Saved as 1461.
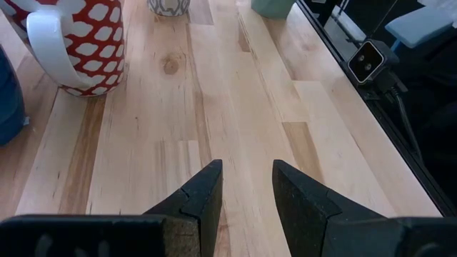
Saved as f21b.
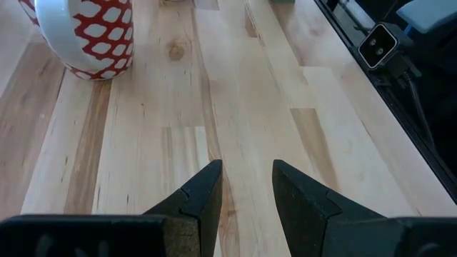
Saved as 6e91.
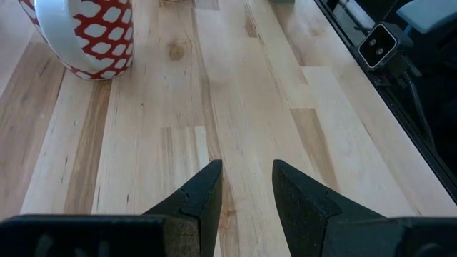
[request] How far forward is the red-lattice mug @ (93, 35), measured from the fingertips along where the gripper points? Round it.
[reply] 0.10 m
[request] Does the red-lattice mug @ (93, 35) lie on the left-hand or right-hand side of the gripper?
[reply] left
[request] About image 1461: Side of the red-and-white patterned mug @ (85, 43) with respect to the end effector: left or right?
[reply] left
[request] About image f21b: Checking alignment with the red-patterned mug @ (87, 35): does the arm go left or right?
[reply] left
